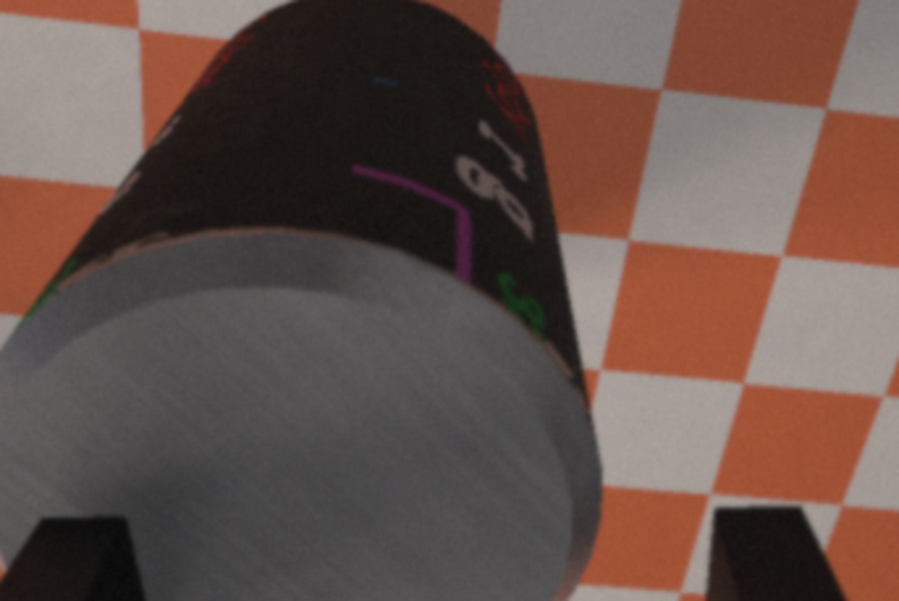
Looking at this frame, should the TCP go left to align with the can at pixel (315, 371)? Answer in JSON.
Answer:
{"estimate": true}
which direction should the robot hand go, and how much, to face the spot at pixel (549, 250) straight on
(Unit: cm) Answer in JSON. Positive means right and down.
Answer:
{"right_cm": 1.5, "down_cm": -2.4}
Check whether the spot at pixel (336, 19) lies right of the TCP. Answer in JSON.
Answer:
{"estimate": false}
how far ahead of the gripper tips is the spot at pixel (549, 250) along its axis
(Unit: cm) Answer in JSON.
Answer:
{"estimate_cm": 3.9}
If the hand keeps moving straight where it points, how far until the fingertips are level with the spot at pixel (336, 19) in cm? Answer in JSON.
Answer:
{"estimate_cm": 8.6}
